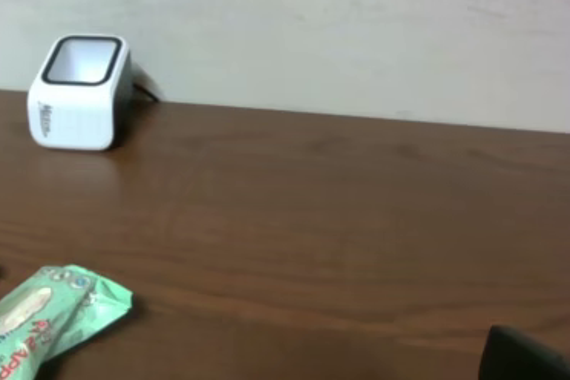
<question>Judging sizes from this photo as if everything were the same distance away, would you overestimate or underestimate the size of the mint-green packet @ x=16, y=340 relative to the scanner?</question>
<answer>overestimate</answer>
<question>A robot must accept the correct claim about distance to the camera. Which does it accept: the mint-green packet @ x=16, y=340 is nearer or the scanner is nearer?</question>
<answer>the mint-green packet is nearer</answer>
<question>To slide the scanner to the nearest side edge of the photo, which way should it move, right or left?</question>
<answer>left</answer>
